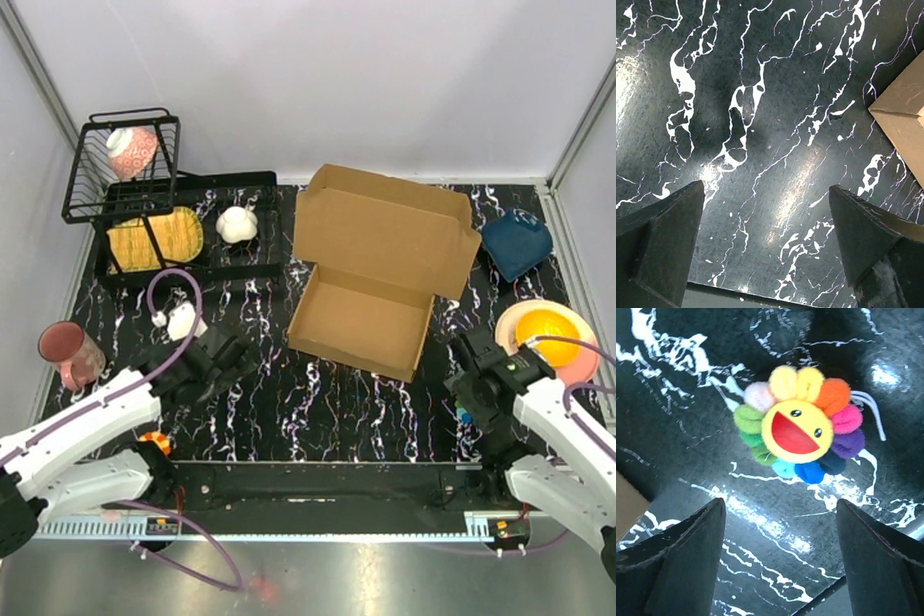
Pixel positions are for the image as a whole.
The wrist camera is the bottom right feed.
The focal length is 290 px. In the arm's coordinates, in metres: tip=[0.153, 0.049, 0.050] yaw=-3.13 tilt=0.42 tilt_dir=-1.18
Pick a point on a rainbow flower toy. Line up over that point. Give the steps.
Rainbow flower toy: at (800, 426)
Spot straight below the gripper: (790, 475)
Error right in the image ≈ 0.007 m
Error up in the image ≈ 0.036 m
Image right, in the arm's axes = (cos(yaw), sin(yaw)) = (cos(-3.13), sin(-3.13)) = (-1.000, -0.012)
Image up, in the arm's axes = (-sin(yaw), cos(yaw)) = (0.012, -1.000)
Move = error right × image right + error up × image up = 0.007 × (-1.000, -0.012) + 0.036 × (0.012, -1.000) = (-0.007, -0.036) m
Target = tip + move = (0.153, 0.049) + (-0.007, -0.036) = (0.146, 0.013) m
Length of the move = √((-0.007)² + (-0.036)²) = 0.037 m
Lined up to begin with (within 0.02 m)? 0.037 ≥ 0.02, so no
